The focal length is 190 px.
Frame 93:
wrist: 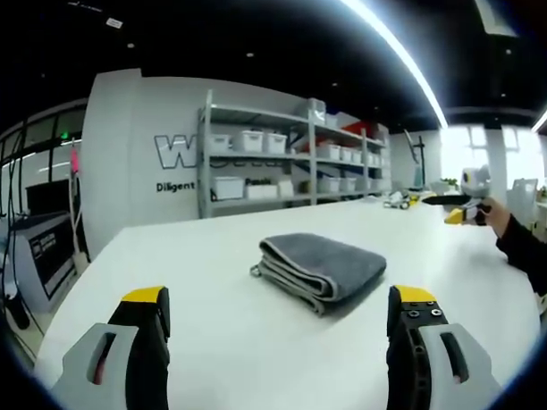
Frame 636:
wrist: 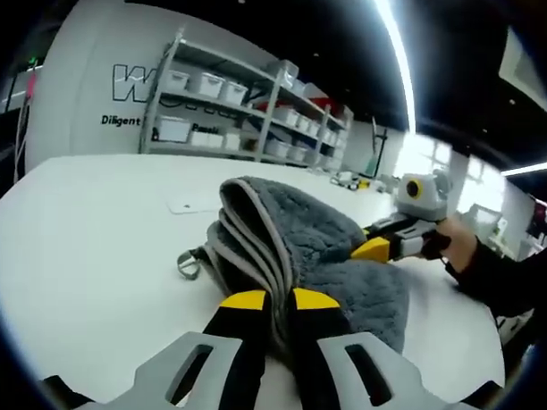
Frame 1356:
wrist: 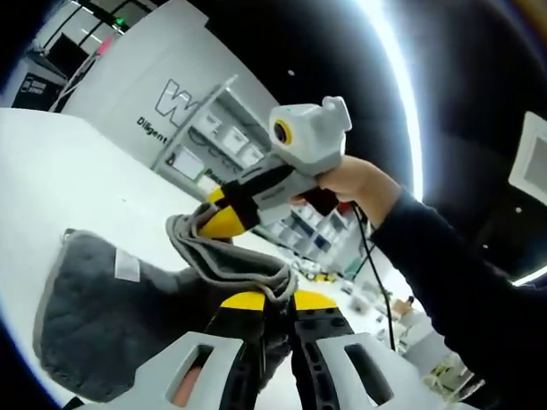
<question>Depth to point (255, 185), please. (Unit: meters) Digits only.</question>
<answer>0.220</answer>
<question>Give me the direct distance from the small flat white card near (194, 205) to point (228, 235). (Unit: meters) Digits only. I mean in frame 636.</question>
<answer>0.217</answer>
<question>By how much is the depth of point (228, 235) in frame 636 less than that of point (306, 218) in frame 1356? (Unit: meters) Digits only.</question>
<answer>3.490</answer>
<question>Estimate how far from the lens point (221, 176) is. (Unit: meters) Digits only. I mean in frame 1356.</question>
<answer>3.010</answer>
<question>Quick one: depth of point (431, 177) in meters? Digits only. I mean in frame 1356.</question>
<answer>2.325</answer>
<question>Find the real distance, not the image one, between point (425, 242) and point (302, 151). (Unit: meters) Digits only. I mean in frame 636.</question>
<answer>3.631</answer>
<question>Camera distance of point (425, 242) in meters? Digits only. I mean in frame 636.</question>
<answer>0.198</answer>
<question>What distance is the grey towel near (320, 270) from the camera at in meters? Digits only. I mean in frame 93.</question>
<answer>0.255</answer>
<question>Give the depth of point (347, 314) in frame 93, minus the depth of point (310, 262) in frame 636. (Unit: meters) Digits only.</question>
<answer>0.067</answer>
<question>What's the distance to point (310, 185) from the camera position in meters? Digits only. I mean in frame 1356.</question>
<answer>0.224</answer>
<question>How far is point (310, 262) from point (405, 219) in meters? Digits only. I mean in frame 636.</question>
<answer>0.204</answer>
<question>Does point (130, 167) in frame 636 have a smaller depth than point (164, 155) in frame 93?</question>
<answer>Yes</answer>
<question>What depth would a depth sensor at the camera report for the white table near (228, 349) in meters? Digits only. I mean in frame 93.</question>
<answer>0.159</answer>
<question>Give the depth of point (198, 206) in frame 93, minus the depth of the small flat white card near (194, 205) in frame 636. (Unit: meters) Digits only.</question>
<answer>2.170</answer>
